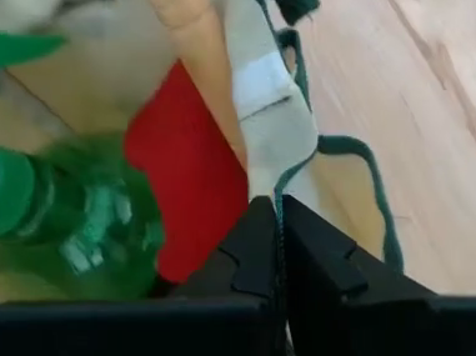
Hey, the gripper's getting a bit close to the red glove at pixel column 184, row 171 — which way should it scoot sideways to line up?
Left

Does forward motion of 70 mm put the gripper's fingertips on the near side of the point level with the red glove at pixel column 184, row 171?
No

